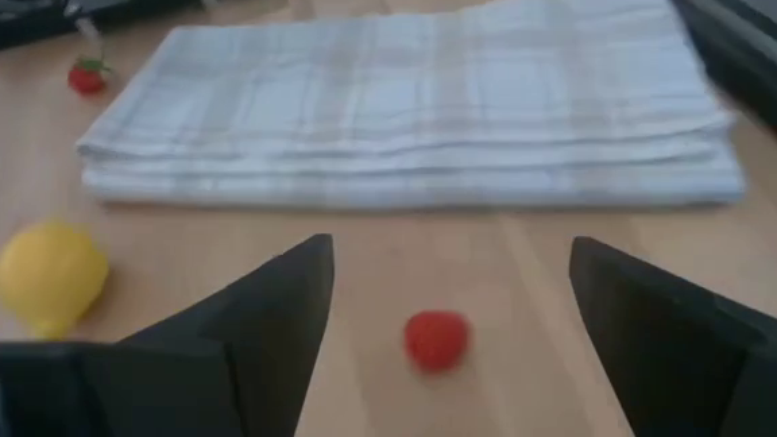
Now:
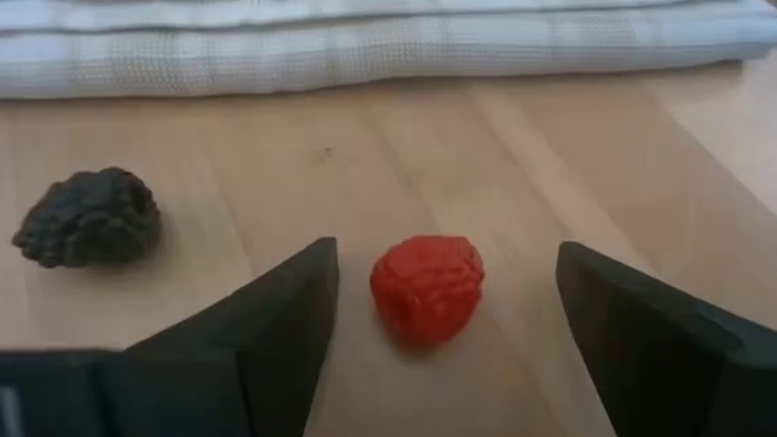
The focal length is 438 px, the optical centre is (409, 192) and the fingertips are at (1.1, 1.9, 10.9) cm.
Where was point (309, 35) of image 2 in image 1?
[396, 179]
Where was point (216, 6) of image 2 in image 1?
[347, 160]
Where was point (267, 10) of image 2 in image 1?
[374, 163]
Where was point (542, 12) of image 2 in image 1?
[549, 167]
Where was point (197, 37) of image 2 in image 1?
[336, 178]
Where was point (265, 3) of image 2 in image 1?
[373, 159]
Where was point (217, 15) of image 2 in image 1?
[347, 166]
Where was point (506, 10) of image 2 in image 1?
[522, 166]
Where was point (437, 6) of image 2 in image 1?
[473, 164]
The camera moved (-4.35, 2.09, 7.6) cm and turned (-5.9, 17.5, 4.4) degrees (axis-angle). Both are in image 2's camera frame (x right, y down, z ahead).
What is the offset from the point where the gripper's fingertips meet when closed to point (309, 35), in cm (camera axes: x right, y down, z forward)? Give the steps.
Match in image 1: (396, 179)
Lens distortion: small
Without the rotation = (396, 179) rotated by (5.9, -17.5, -4.4) degrees = (253, 138)
Disparity in y = 138 - 35 = 103 px
Pixels from centre = 138 - 192 = -54 px
Depth = (focal length * move down - pixels from centre * move ahead) / disparity = (438 * 2.09 - (-54) * 7.6) / 103 = (915.42 - (-410.4)) / 103 = 1325.82 / 103 = 12.9 cm
Right of the camera = (x - centre x) * depth / focal length = (309 - 409) * 12.9 / 438 = -2.9 cm
Down from the camera = (y - centre y) * depth / focal length = (35 - 192) * 12.9 / 438 = -4.6 cm
From the fingertips = (right, down, depth) - fingertips = (-2.9, -4.6, 12.9) - (1.1, 1.9, 10.9) = (-4.0, -6.5, 2.0) cm
Would closing now pinch that exact spot? no
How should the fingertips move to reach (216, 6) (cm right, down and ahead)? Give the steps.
Match in image 1: (347, 160)
Lens distortion: small
Without the rotation = (347, 160) rotated by (5.9, -17.5, -4.4) degrees = (193, 119)
Disparity in y = 119 - 6 = 113 px
Pixels from centre = 119 - 192 = -73 px
Depth = (focal length * move down - pixels from centre * move ahead) / disparity = (438 * 2.09 - (-73) * 7.6) / 113 = (915.42 - (-554.8)) / 113 = 1470.22 / 113 = 13.0 cm
Right of the camera = (x - centre x) * depth / focal length = (216 - 409) * 13.0 / 438 = -5.7 cm
Down from the camera = (y - centre y) * depth / focal length = (6 - 192) * 13.0 / 438 = -5.5 cm
From the fingertips = (right, down, depth) - fingertips = (-5.7, -5.5, 13.0) - (1.1, 1.9, 10.9) = (-6.8, -7.4, 2.1) cm
Would closing now pinch that exact spot? no
